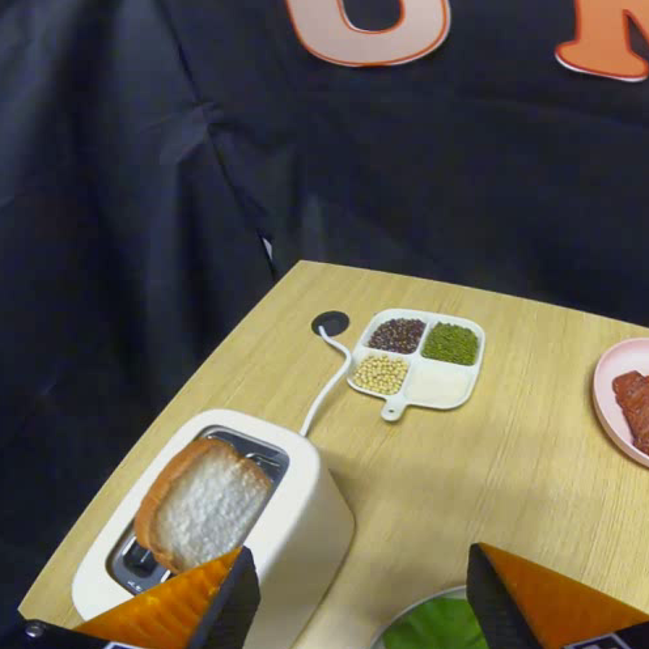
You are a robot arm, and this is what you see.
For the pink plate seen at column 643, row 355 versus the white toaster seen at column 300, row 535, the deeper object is the pink plate.
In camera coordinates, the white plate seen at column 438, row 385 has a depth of 0.490 m.
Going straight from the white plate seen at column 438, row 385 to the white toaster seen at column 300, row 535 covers 0.289 m.
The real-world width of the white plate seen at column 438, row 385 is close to 0.156 m.
